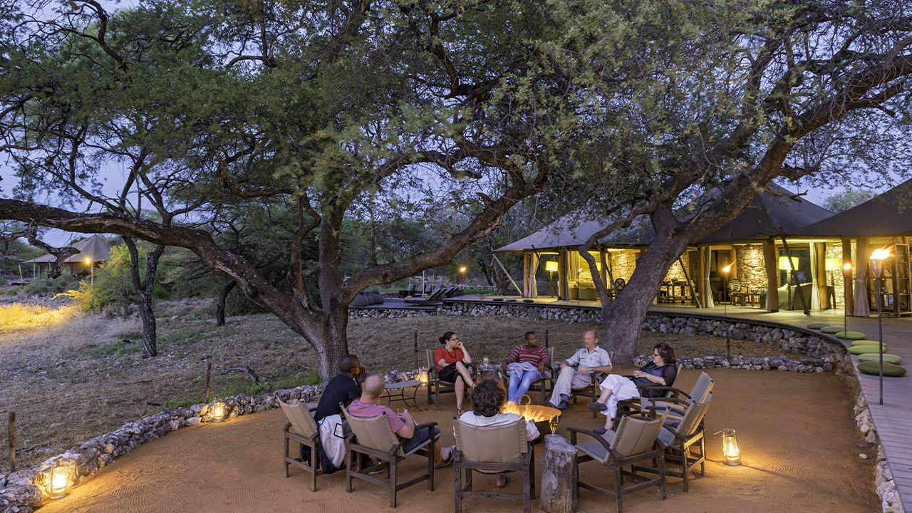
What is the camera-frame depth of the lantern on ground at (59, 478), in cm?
447.7
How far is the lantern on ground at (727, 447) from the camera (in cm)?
480.9
